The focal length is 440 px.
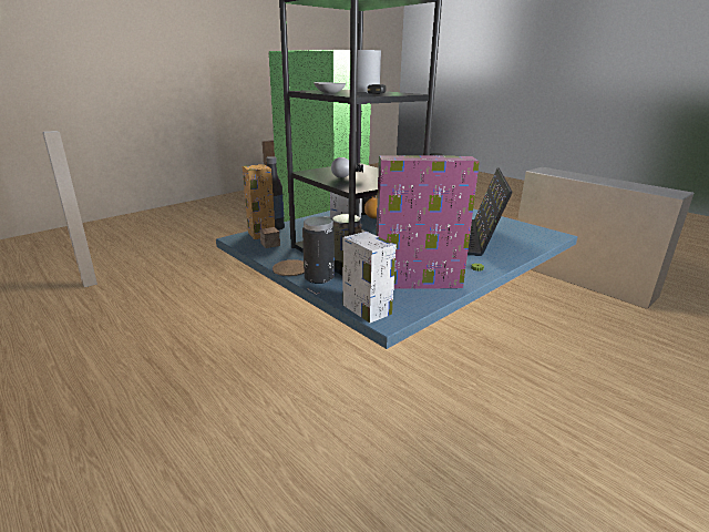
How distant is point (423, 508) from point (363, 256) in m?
0.94

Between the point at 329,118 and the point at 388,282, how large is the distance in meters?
1.88

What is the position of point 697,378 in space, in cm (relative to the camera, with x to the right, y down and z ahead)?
(154.4, 50.6, 200.4)

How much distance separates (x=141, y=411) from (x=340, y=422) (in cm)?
79.3

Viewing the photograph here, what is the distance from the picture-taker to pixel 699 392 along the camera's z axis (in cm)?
191.4

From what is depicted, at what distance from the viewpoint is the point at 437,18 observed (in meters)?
1.01

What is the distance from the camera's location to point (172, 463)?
1536 mm

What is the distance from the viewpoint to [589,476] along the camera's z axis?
1.51 meters

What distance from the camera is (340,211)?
1545 mm

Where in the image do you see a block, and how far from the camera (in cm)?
[269,237], 130.8 cm

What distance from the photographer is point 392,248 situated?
2.976 feet

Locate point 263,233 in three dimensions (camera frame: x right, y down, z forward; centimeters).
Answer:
(-26.9, -9.6, 130.7)

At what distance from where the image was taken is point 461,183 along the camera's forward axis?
38.86 inches

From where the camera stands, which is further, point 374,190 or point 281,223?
point 281,223

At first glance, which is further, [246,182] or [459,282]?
[246,182]

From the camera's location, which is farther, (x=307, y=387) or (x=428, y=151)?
(x=307, y=387)

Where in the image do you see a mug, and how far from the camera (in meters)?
[368,69], 1.122 meters

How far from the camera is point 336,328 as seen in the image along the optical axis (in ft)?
7.68

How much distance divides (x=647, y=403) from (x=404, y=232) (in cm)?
151.6

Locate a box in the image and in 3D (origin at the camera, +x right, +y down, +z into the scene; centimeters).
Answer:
(427,217), at (16.6, -11.0, 101.6)
